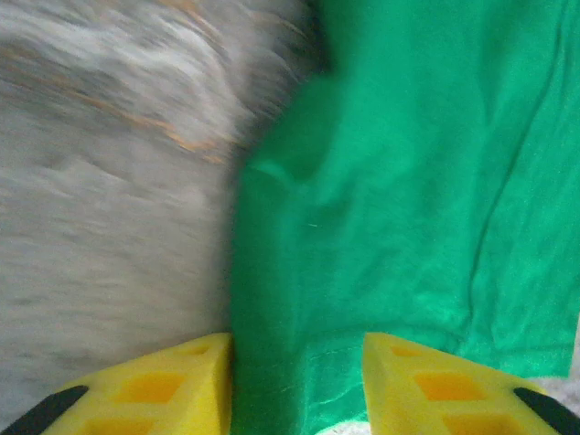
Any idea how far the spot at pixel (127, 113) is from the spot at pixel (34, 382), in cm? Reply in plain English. My estimate is 5.7 cm.
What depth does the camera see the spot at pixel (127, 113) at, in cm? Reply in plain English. 6.9 cm from the camera.
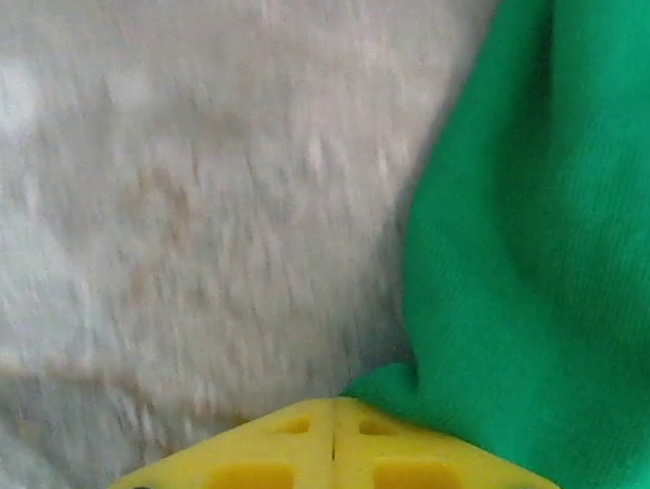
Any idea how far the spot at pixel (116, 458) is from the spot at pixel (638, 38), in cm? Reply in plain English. My estimate is 10.3 cm.
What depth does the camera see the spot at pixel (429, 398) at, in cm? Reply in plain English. 8.2 cm from the camera.
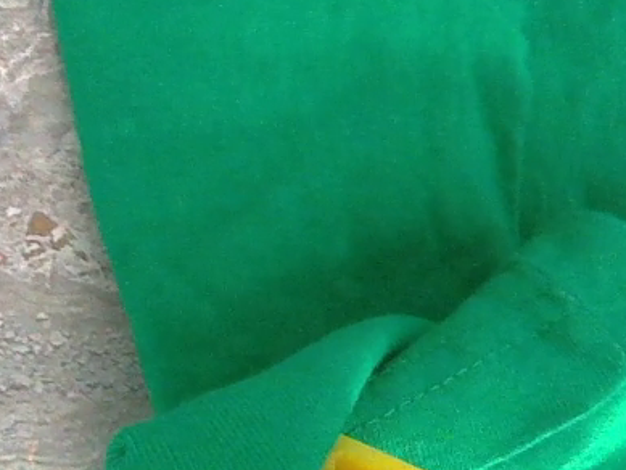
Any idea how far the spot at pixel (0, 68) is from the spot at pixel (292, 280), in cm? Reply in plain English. My estimate is 7.9 cm.
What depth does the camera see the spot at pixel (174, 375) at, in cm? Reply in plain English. 14.4 cm from the camera.
